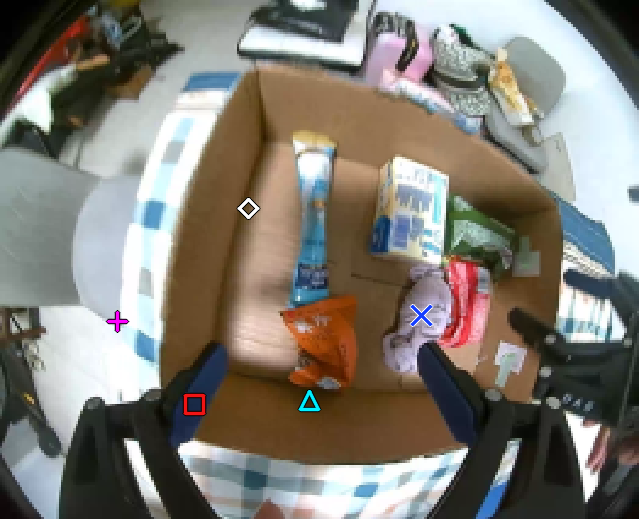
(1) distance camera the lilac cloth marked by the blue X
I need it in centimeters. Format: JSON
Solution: {"result_cm": 20.6}
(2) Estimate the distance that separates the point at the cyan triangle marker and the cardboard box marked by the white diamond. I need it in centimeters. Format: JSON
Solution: {"result_cm": 18.5}
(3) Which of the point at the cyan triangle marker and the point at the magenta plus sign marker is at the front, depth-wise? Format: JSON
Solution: {"result": "point at the cyan triangle marker"}
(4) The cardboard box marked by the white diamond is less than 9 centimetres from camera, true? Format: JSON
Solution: {"result": false}
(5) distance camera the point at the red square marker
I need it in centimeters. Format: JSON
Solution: {"result_cm": 7.2}
